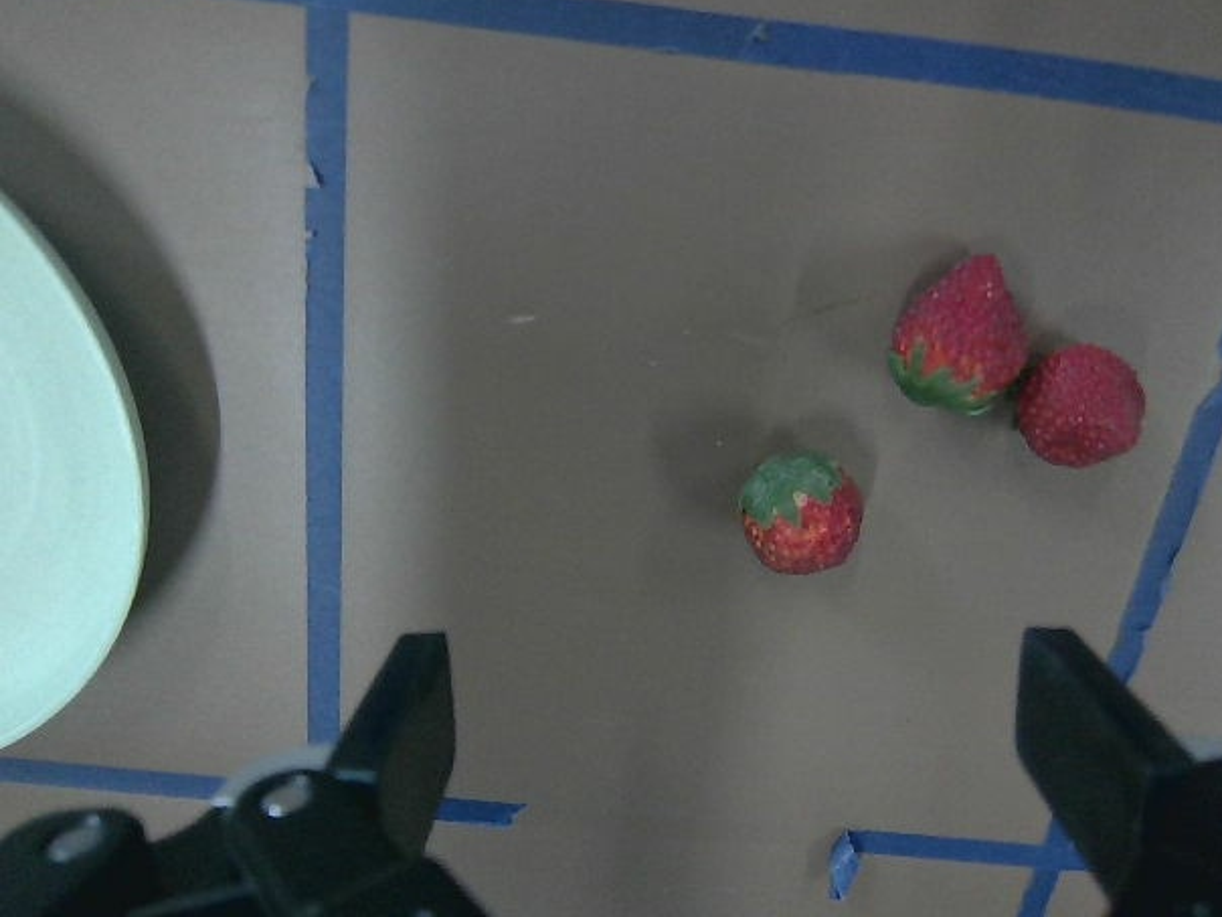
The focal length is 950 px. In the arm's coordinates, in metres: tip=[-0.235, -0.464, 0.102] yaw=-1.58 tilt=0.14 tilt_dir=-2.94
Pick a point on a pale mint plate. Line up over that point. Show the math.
Pale mint plate: at (73, 472)
Spot straight below the gripper: (701, 441)
Gap right in the image ≈ -0.162 m
Gap up in the image ≈ 0.001 m
Image right, in the arm's axes = (cos(yaw), sin(yaw)) = (cos(-1.58), sin(-1.58)) = (-0.009, -1.000)
Image up, in the arm's axes = (-sin(yaw), cos(yaw)) = (1.000, -0.009)
Move = gap right · image right + gap up · image up = -0.162 · (-0.009, -1.000) + 0.001 · (1.000, -0.009) = (0.002, 0.162) m
Goal = tip + move = (-0.235, -0.464) + (0.002, 0.162) = (-0.233, -0.302) m
Distance to move = √(0.002² + 0.162²) = 0.162 m
Lined up to begin with (within 0.02 m)? 0.162 ≥ 0.02, so no
